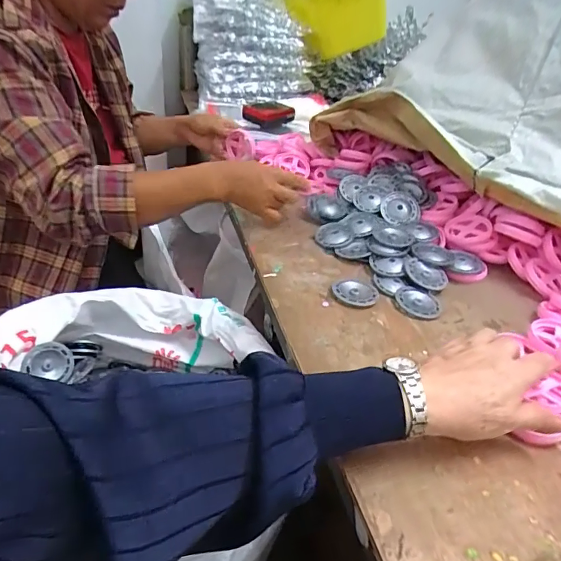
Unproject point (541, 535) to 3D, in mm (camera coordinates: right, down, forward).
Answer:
(187, 183, 315)

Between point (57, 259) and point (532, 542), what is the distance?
69.6 cm

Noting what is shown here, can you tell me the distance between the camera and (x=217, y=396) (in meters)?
0.296

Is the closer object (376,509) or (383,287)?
(376,509)

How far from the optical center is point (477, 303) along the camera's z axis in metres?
0.556

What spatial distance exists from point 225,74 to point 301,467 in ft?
4.013

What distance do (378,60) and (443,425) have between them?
1411 millimetres

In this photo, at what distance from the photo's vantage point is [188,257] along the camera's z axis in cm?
104.3

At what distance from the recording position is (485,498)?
13.20 inches

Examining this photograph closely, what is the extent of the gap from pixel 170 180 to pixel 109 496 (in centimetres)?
47.6

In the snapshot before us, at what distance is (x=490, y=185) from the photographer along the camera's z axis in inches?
23.34

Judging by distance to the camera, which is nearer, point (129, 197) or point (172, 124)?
point (129, 197)

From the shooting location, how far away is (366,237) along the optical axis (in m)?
0.644

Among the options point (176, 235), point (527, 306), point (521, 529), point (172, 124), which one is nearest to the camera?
point (521, 529)

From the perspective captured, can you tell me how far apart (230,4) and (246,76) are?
7.12 inches

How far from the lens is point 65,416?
0.775 ft

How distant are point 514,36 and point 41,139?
799 mm

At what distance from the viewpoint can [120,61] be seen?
0.776 metres

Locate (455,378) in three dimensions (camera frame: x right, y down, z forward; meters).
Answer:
(0.137, 0.077, 0.342)

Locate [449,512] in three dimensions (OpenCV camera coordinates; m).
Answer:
(0.125, 0.170, 0.323)

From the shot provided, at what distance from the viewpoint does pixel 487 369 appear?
35.2cm

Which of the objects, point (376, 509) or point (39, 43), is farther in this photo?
point (39, 43)

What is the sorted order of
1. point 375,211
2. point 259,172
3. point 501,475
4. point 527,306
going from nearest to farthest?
point 501,475
point 527,306
point 259,172
point 375,211
